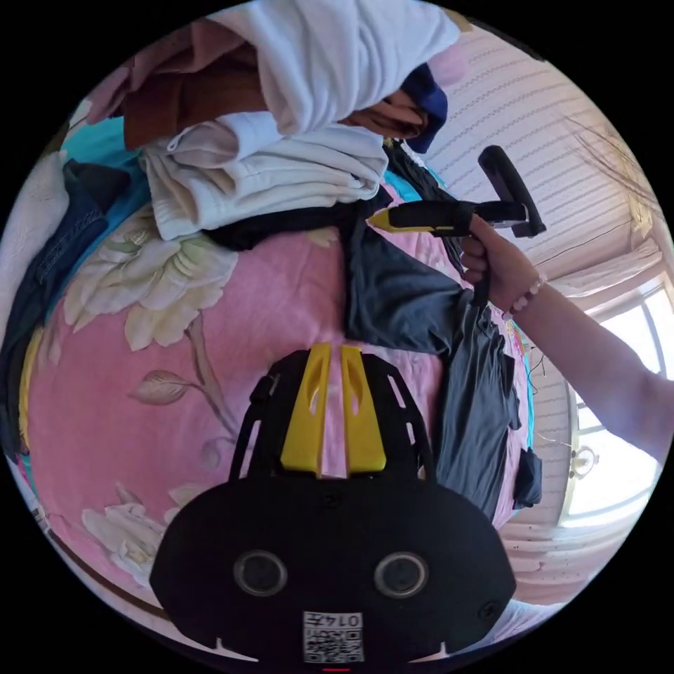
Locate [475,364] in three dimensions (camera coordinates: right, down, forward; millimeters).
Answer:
(306, 46, 383)

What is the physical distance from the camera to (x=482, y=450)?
0.341m

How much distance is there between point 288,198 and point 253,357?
0.502 feet

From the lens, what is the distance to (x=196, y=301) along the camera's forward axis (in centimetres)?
13.1

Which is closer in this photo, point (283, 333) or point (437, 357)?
point (283, 333)

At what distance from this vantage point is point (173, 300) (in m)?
0.120

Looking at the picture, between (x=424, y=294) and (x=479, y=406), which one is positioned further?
(x=479, y=406)

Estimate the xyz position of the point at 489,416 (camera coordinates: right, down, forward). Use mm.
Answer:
(382, 185, 401)

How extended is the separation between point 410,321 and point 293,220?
0.194 m

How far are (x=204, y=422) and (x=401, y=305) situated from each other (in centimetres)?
25.3

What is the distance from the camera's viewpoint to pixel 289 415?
0.075m

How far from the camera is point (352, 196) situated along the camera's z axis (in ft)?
0.765

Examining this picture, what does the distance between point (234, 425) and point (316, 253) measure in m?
0.192

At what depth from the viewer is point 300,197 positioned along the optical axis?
6.68 inches

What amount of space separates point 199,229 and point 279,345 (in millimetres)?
133

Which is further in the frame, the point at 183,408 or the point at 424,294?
the point at 424,294

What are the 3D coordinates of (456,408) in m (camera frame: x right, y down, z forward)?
(0.205, 0.114, 0.303)

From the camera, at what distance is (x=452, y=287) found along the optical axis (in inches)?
14.64

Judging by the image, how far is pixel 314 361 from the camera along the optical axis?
105 mm

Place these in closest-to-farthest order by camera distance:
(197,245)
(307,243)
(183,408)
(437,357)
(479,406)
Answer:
(183,408) → (197,245) → (307,243) → (437,357) → (479,406)

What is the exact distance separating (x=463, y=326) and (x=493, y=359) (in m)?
0.248

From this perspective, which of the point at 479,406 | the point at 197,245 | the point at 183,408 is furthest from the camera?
the point at 479,406

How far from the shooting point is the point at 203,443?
106 mm
